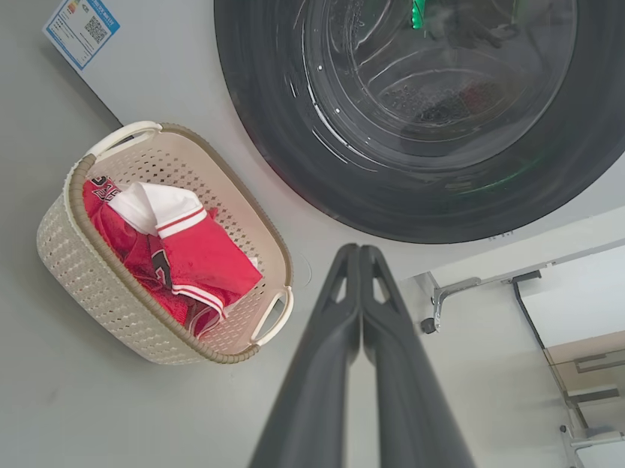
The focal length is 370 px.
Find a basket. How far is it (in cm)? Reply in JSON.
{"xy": [193, 166], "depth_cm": 50.8}
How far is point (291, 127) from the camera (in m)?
0.467
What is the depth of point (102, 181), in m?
0.393
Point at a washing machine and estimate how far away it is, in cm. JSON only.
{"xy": [488, 101], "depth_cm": 45.7}
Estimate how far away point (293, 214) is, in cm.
57.1
